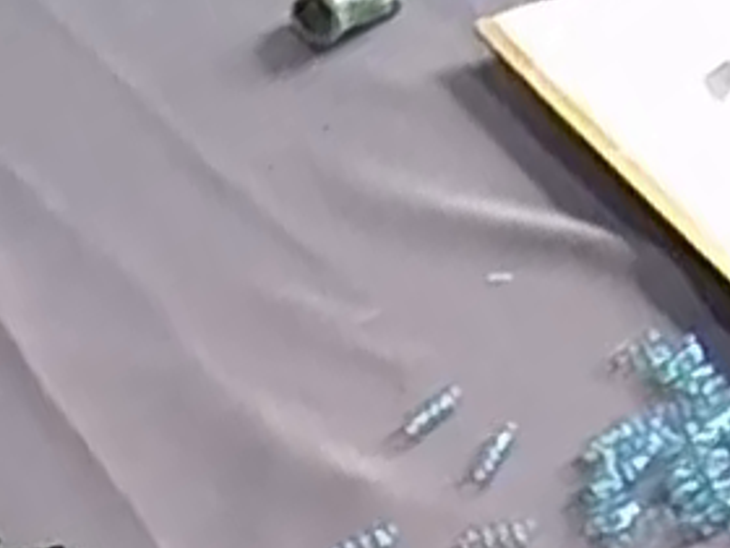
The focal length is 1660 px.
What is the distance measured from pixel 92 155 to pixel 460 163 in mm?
120

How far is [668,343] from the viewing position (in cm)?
49.3

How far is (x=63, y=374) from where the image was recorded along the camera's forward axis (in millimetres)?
453

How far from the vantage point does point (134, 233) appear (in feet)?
1.626

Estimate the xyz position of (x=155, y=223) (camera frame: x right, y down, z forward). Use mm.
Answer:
(-64, -15, 502)

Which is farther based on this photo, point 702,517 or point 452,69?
point 452,69

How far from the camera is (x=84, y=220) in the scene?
49.7 centimetres

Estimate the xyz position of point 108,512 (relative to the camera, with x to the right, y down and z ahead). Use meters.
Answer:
(-0.066, 0.061, 0.423)

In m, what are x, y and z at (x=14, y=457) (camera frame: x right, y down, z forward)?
(-0.092, 0.048, 0.431)

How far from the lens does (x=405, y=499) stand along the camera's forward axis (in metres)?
0.442

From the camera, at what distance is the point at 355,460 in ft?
1.473

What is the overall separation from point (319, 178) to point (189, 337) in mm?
85

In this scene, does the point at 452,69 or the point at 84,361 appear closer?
the point at 84,361

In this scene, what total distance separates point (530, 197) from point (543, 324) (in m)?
0.056

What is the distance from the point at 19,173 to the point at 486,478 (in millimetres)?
172

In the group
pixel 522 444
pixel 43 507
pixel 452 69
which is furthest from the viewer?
pixel 452 69

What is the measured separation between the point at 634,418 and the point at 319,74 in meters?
0.169

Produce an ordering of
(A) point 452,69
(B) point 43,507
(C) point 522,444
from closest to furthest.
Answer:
(B) point 43,507 → (C) point 522,444 → (A) point 452,69

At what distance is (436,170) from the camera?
54.2 cm

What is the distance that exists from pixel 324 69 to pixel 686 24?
0.436ft

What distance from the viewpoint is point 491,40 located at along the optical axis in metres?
0.579

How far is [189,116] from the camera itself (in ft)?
1.774
